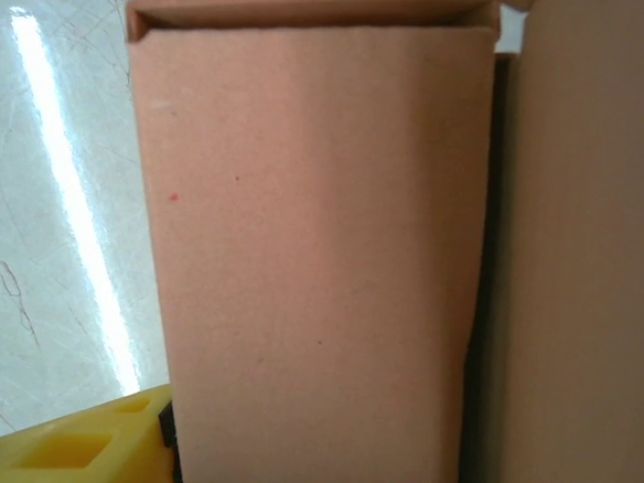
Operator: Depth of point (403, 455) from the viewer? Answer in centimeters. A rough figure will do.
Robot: Approx. 6 cm
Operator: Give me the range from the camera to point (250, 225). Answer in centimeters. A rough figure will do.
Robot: Approx. 6 cm
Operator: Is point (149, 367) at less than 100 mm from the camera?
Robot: No
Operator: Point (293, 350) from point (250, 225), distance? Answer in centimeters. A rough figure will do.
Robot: Approx. 2 cm
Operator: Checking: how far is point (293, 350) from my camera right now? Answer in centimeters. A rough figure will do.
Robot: Approx. 6 cm
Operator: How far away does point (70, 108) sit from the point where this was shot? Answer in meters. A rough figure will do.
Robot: Approx. 0.14 m
